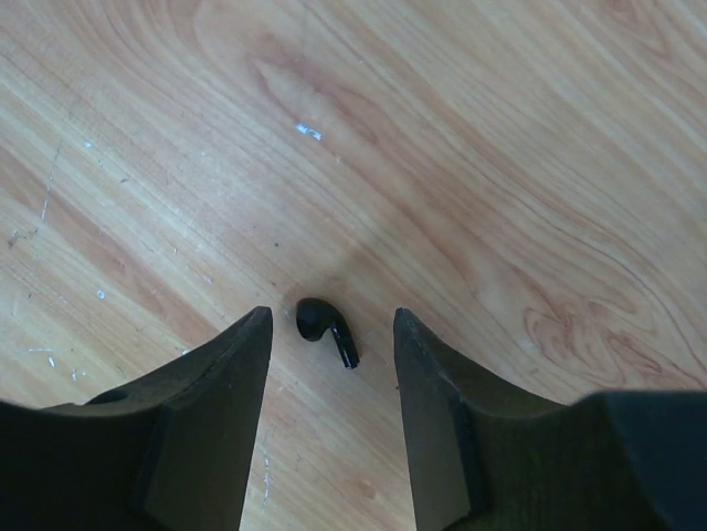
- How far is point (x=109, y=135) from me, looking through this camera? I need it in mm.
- Approx. 151 millimeters.
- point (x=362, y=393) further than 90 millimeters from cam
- Yes.
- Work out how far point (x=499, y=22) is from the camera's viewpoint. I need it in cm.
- Approx. 13.1 centimeters.
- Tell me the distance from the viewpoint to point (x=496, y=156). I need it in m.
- Approx. 0.140 meters.
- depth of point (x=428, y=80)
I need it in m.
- Approx. 0.137 meters.
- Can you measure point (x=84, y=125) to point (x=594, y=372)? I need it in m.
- Approx. 0.204 meters.
